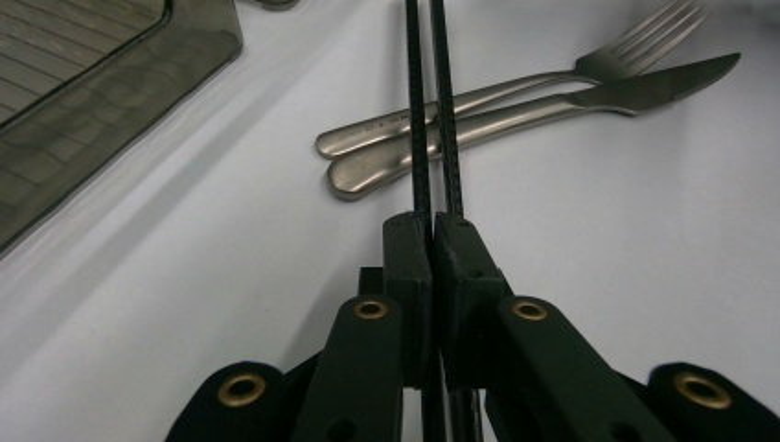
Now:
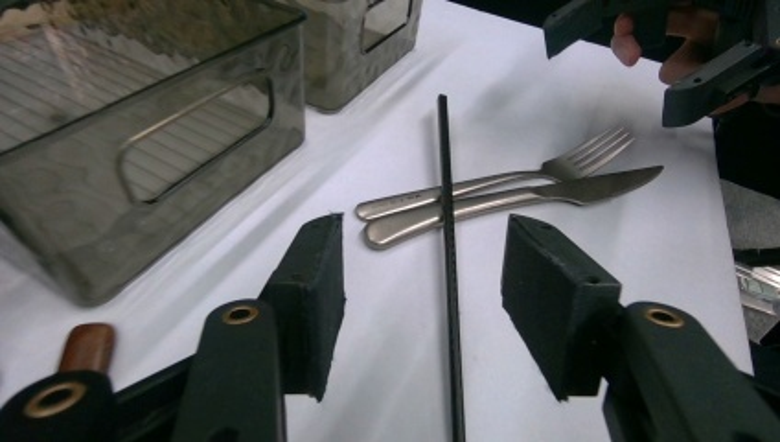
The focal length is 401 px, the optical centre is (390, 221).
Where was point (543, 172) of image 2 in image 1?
[578, 72]
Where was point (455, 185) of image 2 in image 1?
[457, 97]
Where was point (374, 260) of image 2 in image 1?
[343, 216]
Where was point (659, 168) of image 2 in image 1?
[735, 57]
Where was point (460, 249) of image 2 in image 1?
[468, 190]
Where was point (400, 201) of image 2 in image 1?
[379, 127]
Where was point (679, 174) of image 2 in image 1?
[763, 63]
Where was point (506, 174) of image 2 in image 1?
[528, 77]
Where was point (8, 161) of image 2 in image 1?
out of view
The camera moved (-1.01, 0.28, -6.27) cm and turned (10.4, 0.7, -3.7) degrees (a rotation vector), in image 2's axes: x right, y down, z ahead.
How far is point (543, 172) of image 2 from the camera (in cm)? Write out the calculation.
Same point in image 1: (578, 72)
Lens distortion: small
Without the rotation = (578, 72) rotated by (-10.4, -0.7, 3.7) degrees = (570, 162)
Shift in x = 570 - 543 = 27 px
Pixels from centre = 570 - 390 = 180 px
Depth = (focal length × move right - pixels from centre × move ahead) / shift = (401 × (-1.01) - 180 × (-6.27)) / 27 = (-405.01 - (-1128.6)) / 27 = 723.59 / 27 = 26.8 cm
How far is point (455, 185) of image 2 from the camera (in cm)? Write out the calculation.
Same point in image 1: (457, 97)
Lens distortion: small
Without the rotation = (457, 97) rotated by (-10.4, -0.7, 3.7) degrees = (455, 178)
Shift in y = 178 - 185 = -7 px, too small to triangulate
Depth ≈ 23.8 cm
